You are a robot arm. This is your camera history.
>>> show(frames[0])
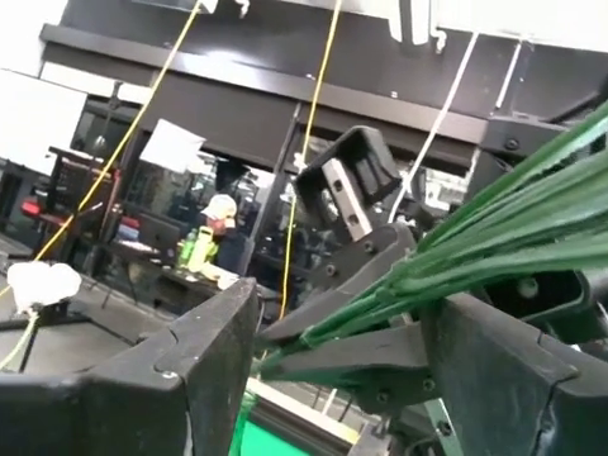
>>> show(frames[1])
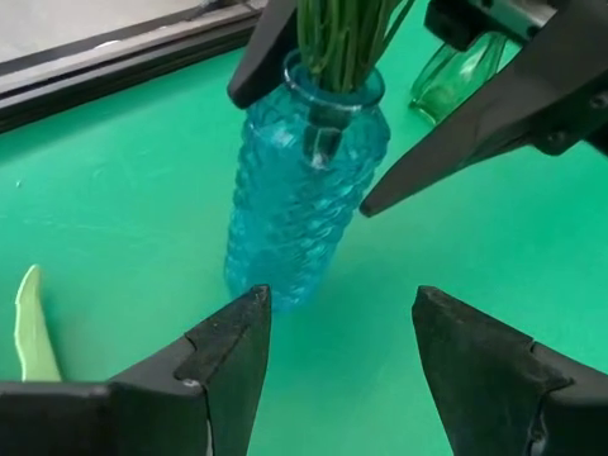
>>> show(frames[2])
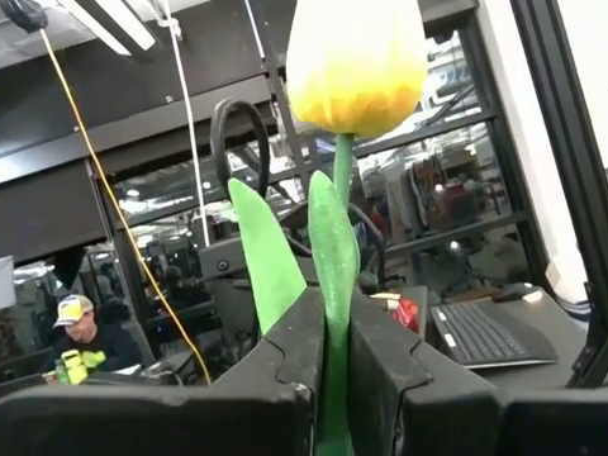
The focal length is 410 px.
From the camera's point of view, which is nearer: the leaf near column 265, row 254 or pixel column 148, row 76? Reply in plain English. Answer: It looks like the leaf near column 265, row 254 is nearer.
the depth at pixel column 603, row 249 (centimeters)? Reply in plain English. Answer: Looks like 47 cm.
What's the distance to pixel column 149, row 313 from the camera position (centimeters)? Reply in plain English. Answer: Its depth is about 317 cm.
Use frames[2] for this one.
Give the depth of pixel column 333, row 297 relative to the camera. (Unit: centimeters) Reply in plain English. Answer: The camera is 9 cm from pixel column 333, row 297.
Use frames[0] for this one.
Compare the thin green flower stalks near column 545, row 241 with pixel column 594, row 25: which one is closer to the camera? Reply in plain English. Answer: That would be the thin green flower stalks near column 545, row 241.
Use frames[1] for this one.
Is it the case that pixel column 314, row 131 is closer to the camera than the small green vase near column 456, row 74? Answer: Yes.
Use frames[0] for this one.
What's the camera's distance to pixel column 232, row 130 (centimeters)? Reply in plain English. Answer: Estimated at 354 cm.
